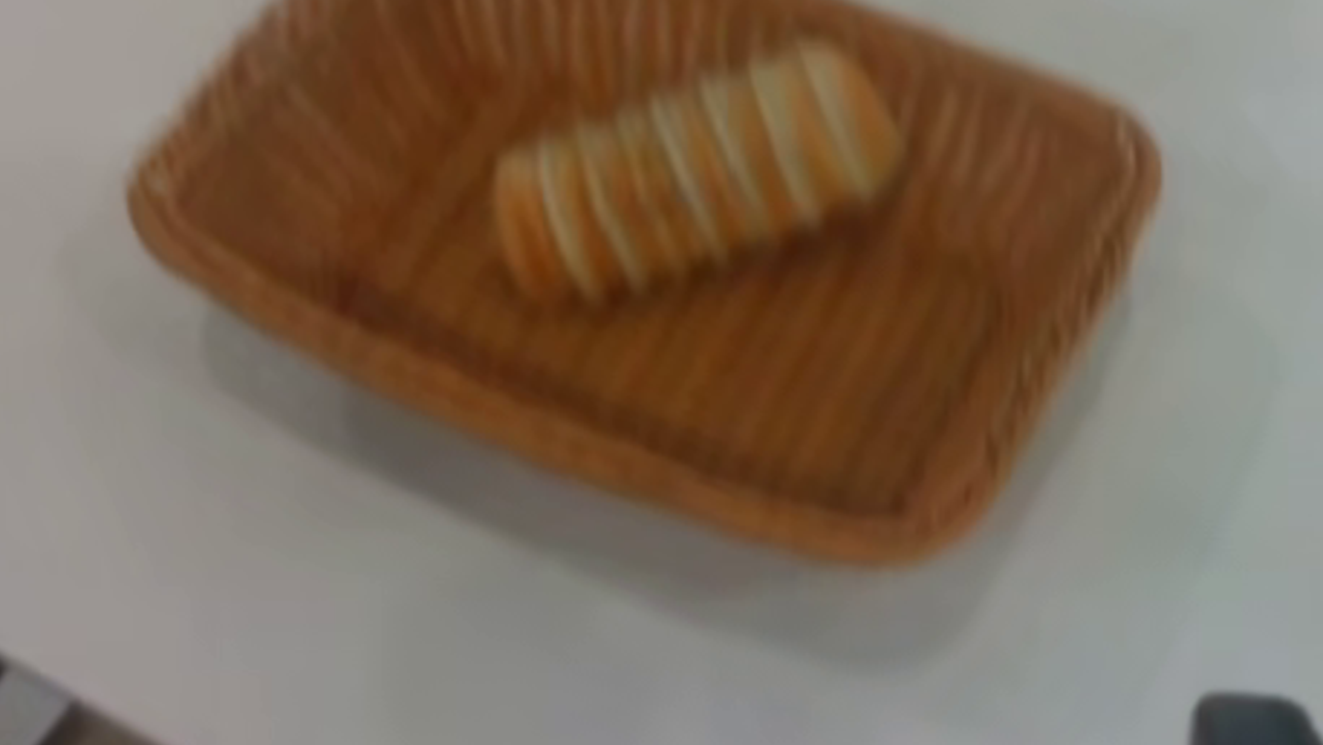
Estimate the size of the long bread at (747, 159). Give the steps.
Actual span ≈ 14.1 cm
Edges: (503, 250), (888, 107)
Apparent span = √((888 − 503)² + (250 − 107)²) = 411 px
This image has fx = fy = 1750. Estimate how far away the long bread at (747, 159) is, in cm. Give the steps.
Depth = focal length × actual span / apparent span = 1750 × 14.1 / 411 = 60.0 cm
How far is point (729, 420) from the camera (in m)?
0.617
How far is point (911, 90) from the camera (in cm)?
62.1
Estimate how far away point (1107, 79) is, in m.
0.714
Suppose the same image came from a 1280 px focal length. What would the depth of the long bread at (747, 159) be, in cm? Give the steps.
Depth = focal length × actual span / apparent span = 1280 × 14.1 / 411 = 43.9 cm
